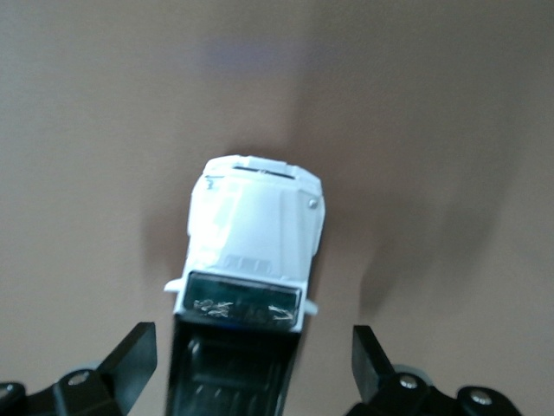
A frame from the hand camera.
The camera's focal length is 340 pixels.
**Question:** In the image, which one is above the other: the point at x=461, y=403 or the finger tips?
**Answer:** the finger tips

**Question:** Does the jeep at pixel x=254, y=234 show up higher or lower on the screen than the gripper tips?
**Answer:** higher

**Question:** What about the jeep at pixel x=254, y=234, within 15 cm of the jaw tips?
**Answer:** yes

